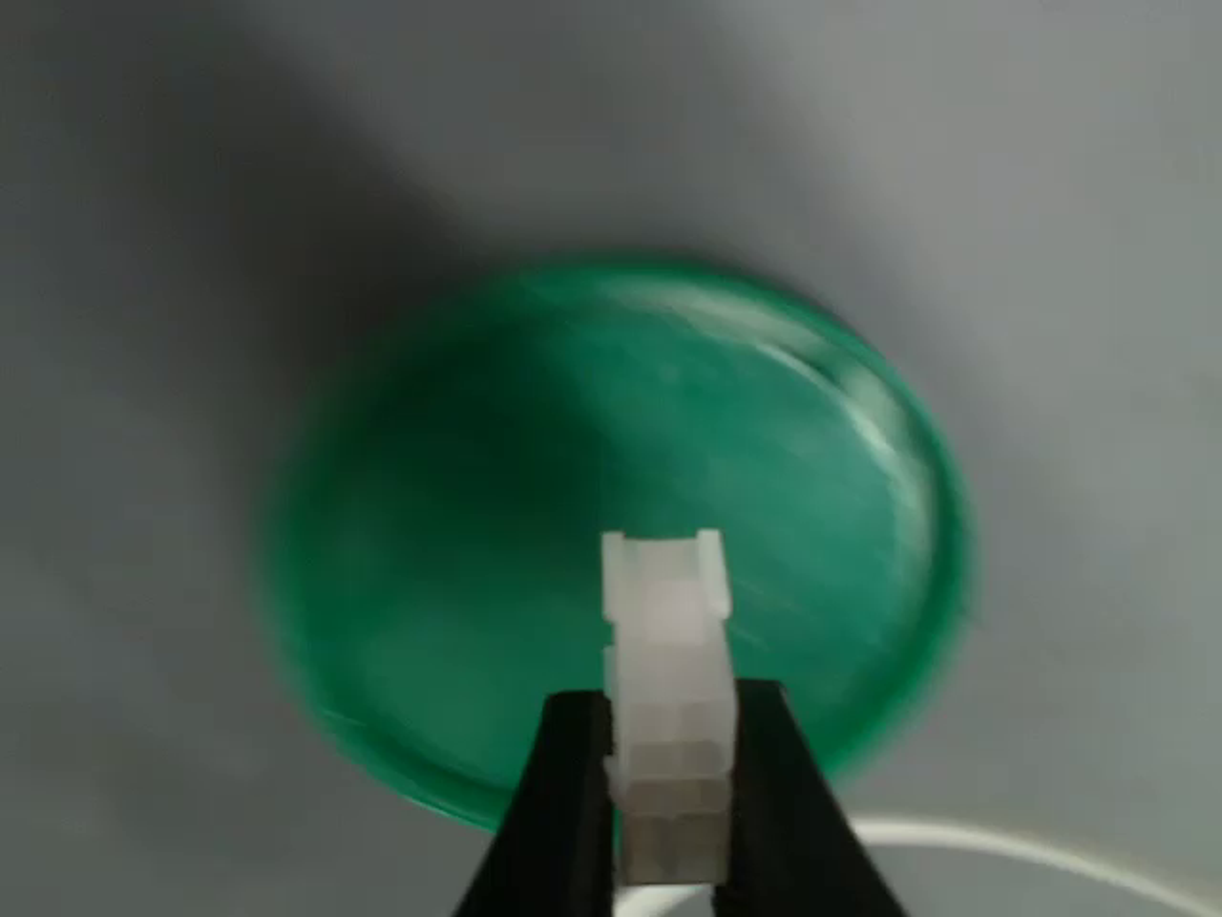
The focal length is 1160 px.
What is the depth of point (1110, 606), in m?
0.15
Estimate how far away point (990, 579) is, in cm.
14.5
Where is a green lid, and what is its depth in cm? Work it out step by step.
Pixel: (461, 533)
Opposite edges: (277, 587), (958, 478)
Size in pixels = √((958 - 277)² + (587 - 478)²) = 690 px
Real size ≈ 8.5 cm
Depth = focal length × real size / size in pixels = 1160 × 8.5 / 690 = 14.3 cm
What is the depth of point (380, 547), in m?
0.14
